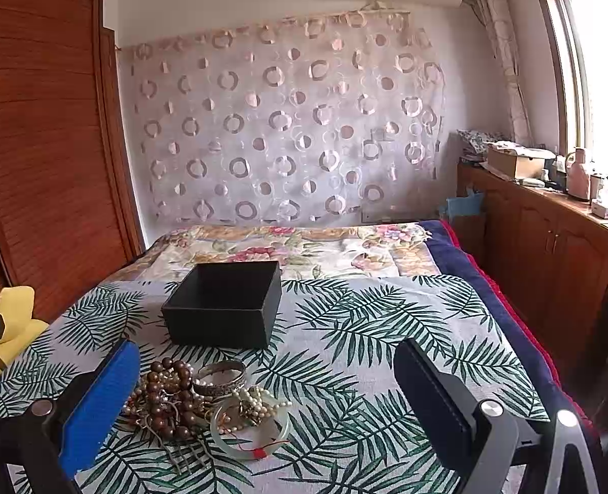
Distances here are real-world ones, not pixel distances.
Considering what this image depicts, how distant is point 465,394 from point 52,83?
1407 mm

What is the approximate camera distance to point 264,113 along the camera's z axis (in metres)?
2.040

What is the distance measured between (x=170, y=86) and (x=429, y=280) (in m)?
2.266

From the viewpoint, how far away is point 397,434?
232 millimetres

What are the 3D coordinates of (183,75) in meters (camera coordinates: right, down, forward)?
(-0.846, -1.280, 1.924)

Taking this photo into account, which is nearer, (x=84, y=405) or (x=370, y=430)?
(x=84, y=405)

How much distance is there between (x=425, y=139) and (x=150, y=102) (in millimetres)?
2048

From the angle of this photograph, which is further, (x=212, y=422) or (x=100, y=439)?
(x=212, y=422)

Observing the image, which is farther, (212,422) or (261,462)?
(212,422)

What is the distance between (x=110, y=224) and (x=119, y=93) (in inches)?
56.21

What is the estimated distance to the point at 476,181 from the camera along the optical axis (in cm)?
184.6

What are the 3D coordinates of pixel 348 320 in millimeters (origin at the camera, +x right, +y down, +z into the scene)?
(60, 96, 399)

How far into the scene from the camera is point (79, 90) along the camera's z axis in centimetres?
95.6

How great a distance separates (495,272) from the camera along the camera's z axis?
64.26 inches

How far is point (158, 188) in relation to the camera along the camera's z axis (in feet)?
7.376

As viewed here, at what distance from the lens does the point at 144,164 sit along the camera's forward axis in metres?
2.173

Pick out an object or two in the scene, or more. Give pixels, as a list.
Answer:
- pale jade bangle [251,435]
- silver bangle [221,377]

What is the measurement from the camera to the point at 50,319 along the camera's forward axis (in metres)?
0.821
